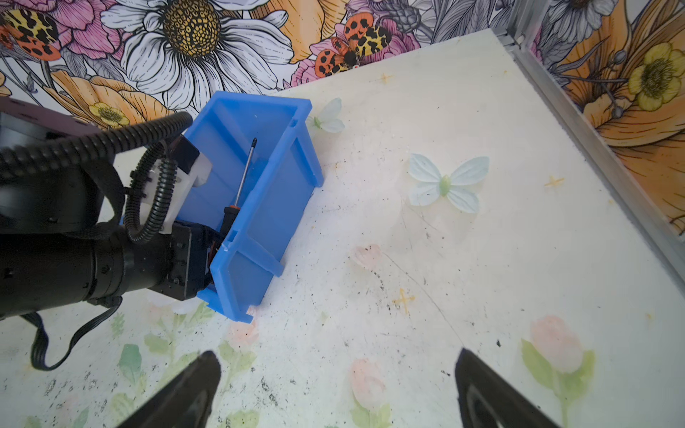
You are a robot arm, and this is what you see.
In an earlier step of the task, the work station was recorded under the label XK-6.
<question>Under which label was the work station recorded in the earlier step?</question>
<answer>The label XK-6.</answer>
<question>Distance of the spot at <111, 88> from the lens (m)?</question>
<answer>0.476</answer>
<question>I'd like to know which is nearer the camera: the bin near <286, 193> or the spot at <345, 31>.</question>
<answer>bin near <286, 193></answer>
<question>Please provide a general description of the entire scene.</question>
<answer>A black robotic arm with ribbed cables reaches in from the left toward a blue plastic bin that holds a screwdriver. The bin rests on a pale surface decorated with butterflies and flowers, and boldly patterned floral panels with ladybirds stand behind it. Two dark, blurred gripper fingers are visible at the bottom edge.</answer>
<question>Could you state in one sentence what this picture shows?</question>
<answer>The picture shows a robotic arm at a blue bin containing a screwdriver, on a light surface printed with flowers and butterflies.</answer>
